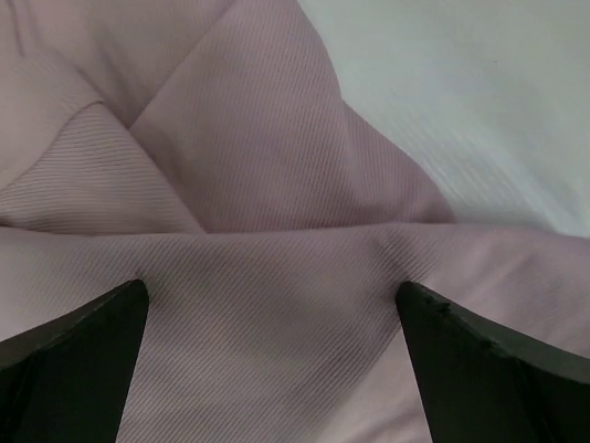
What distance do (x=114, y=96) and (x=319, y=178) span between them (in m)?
0.093

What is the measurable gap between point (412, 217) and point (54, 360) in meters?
0.133

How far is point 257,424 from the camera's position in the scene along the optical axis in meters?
0.145

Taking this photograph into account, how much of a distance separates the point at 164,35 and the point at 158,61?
0.011 metres

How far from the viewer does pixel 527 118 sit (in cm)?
19.0

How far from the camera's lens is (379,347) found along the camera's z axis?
14.9 centimetres

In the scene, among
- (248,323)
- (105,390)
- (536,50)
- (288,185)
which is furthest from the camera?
(536,50)

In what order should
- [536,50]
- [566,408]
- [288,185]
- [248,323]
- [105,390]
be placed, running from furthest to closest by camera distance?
[536,50], [288,185], [248,323], [105,390], [566,408]

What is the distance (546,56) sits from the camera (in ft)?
0.619

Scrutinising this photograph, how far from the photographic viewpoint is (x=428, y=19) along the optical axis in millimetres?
185

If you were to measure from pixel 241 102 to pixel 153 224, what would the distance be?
0.186ft

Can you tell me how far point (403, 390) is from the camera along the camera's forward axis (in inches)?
6.52

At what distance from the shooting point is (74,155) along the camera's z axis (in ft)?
0.488

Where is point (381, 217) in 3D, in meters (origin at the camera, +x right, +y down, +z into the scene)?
(0.033, -0.002, 0.168)

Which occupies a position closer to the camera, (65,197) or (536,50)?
(65,197)

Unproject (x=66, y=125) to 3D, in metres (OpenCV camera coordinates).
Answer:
(-0.080, -0.034, 0.149)

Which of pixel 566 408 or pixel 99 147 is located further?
pixel 99 147

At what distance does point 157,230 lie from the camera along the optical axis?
0.150 metres

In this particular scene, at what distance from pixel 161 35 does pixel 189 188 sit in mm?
66

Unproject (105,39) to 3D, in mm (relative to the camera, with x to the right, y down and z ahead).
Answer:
(-78, -75, 177)

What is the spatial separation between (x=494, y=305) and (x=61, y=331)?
0.434 feet

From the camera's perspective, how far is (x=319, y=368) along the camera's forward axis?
0.474ft

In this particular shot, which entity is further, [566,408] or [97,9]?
[97,9]
